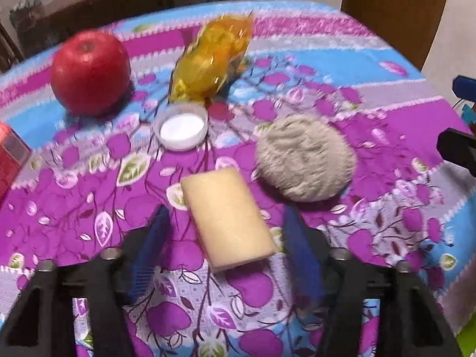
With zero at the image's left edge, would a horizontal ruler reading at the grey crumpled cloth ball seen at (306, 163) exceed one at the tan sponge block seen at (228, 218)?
Yes.
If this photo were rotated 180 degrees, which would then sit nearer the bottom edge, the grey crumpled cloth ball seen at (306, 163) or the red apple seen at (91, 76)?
The red apple.
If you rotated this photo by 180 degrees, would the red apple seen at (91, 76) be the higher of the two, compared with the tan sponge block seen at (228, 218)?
No.
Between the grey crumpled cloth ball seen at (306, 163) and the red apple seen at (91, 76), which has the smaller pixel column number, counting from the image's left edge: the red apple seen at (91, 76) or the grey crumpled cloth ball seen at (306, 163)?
The red apple.
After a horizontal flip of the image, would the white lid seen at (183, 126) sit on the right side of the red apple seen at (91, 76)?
No.
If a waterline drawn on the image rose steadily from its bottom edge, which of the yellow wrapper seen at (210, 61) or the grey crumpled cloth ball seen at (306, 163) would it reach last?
The yellow wrapper.
